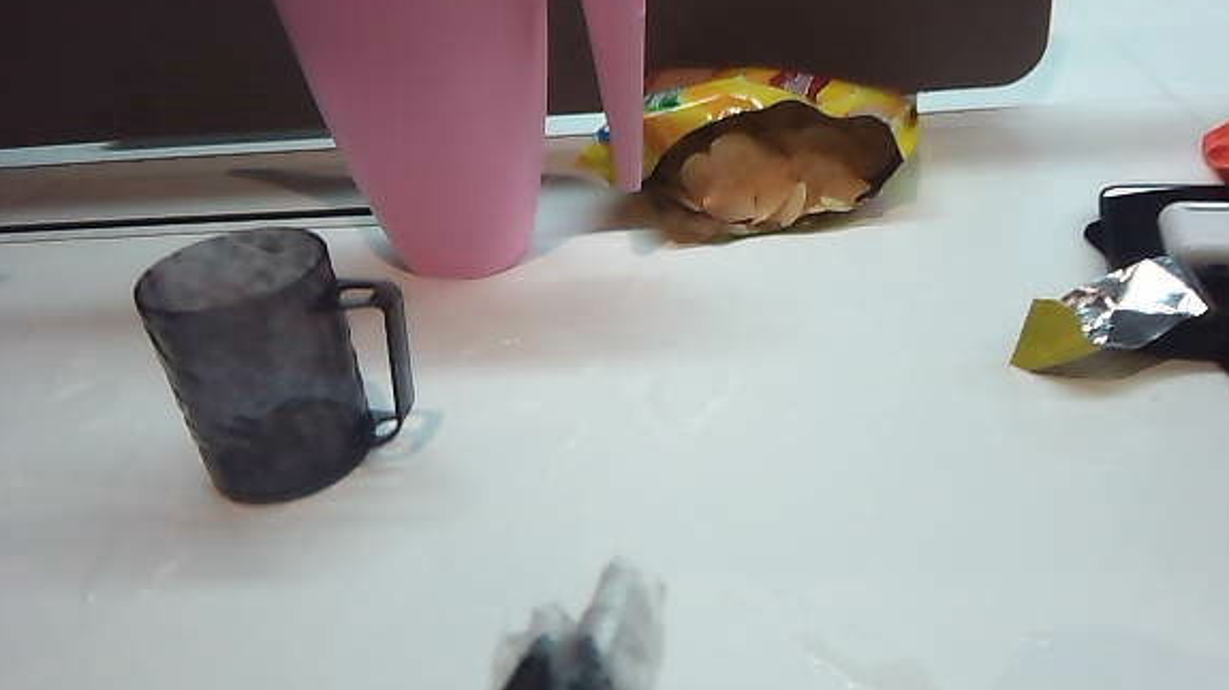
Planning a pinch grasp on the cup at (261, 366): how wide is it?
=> My estimate is 4.0 inches.
